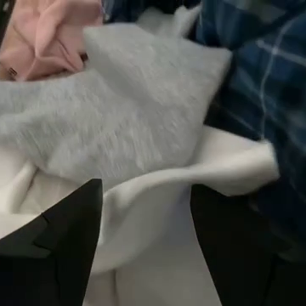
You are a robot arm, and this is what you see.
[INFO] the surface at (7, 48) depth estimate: 25 cm
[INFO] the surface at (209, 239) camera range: 9 cm
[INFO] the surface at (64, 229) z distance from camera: 6 cm
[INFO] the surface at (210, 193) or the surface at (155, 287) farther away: the surface at (155, 287)
